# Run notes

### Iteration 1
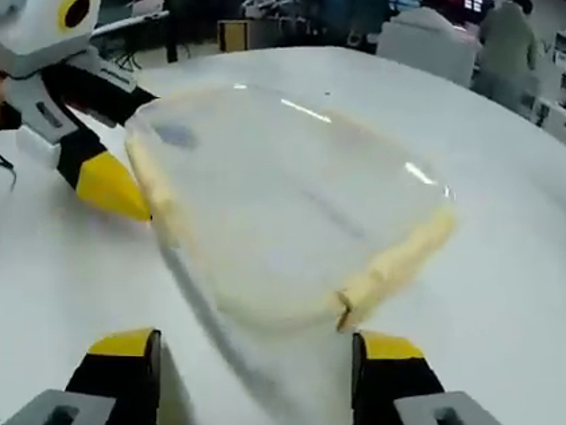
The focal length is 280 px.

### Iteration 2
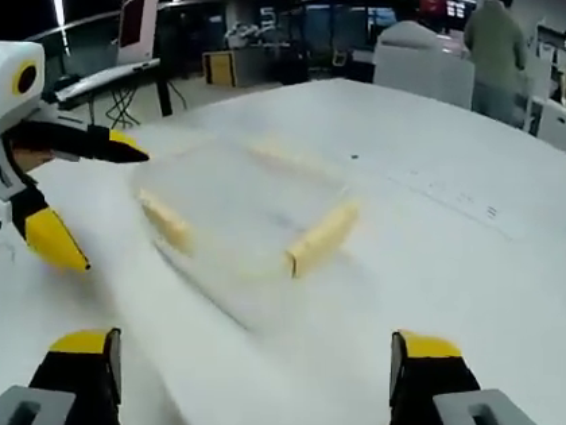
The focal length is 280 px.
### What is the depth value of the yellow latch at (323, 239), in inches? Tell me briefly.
6.4 in, roughly.

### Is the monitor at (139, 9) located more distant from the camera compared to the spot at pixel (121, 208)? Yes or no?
Yes.

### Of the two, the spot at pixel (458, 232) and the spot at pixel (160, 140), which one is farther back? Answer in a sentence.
The spot at pixel (160, 140) is further away.

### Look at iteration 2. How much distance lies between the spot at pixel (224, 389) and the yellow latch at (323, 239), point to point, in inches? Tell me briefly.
About 4.3 in, straight-line.

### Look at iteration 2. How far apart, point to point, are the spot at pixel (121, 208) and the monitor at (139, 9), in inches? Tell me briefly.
Roughly 25.9 in.

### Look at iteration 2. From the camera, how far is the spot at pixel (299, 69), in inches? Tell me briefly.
About 196.0 in.

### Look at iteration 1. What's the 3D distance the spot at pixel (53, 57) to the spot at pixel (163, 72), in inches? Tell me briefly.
~21.3 in

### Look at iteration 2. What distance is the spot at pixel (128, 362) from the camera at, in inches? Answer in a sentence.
I'd say 6.1 in.

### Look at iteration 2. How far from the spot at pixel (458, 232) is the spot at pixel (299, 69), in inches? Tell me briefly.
Around 215.0 in.

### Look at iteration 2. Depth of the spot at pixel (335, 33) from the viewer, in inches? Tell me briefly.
176.6 in or so.

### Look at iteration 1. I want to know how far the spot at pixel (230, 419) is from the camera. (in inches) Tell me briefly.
Around 3.9 in.

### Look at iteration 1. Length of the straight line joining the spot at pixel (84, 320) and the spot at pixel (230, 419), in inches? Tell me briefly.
Around 3.8 in.

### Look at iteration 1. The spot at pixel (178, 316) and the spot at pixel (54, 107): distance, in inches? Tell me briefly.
Best guess: 5.7 in.

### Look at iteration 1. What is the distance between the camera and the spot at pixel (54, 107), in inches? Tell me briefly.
4.7 in or so.

